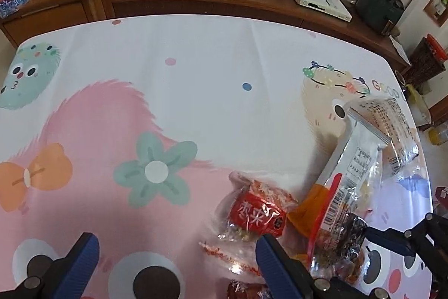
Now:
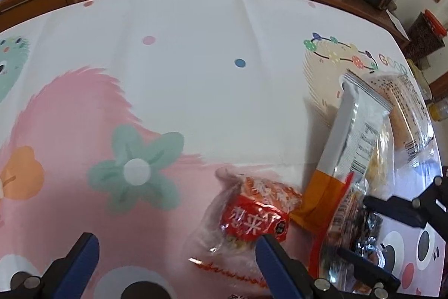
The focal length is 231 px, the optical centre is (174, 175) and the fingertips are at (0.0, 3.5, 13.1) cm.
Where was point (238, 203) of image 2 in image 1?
[246, 198]
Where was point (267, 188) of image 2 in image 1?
[270, 190]
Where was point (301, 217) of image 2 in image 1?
[297, 222]
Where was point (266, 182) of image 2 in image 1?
[269, 186]
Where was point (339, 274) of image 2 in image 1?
[330, 271]
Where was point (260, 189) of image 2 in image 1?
[264, 190]
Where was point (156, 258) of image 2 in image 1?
[169, 246]
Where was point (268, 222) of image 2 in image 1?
[269, 217]
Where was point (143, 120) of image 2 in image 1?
[163, 129]
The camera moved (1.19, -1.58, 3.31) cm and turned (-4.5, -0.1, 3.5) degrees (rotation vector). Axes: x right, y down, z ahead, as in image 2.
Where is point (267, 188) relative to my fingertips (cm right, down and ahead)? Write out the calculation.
Match in image 1: (270, 190)
Lens distortion: small
Without the rotation = (270, 190) rotated by (4.5, 0.1, -3.5) degrees = (271, 166)
Shift in y = 166 - 188 = -22 px
Pixels from centre = 166 - 175 = -9 px
Depth = (focal length * move down - pixels from centre * move ahead) / shift = (231 * (-1.58) - (-9) * 3.31) / (-22) = (-364.98 - (-29.79)) / (-22) = -335.19 / (-22) = 15.2 cm
Right of the camera: about 6.5 cm
Down from the camera: about 0.9 cm
From the fingertips = (right, down, depth) - fingertips = (6.5, 0.9, 15.2) - (0.0, 3.5, 13.1) = (6.5, -2.6, 2.1) cm
Is that point where the fingertips would close? no
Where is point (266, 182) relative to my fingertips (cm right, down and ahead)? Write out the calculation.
Match in image 1: (269, 186)
Lens distortion: small
Without the rotation = (269, 186) rotated by (4.5, 0.1, -3.5) degrees = (269, 162)
Shift in y = 162 - 182 = -20 px
Pixels from centre = 162 - 175 = -13 px
Depth = (focal length * move down - pixels from centre * move ahead) / shift = (231 * (-1.58) - (-13) * 3.31) / (-20) = (-364.98 - (-43.03)) / (-20) = -321.95 / (-20) = 16.1 cm
Right of the camera: about 6.8 cm
Down from the camera: about 0.5 cm
From the fingertips = (right, down, depth) - fingertips = (6.8, 0.5, 16.1) - (0.0, 3.5, 13.1) = (6.8, -3.0, 3.0) cm
Is that point where the fingertips would close? no
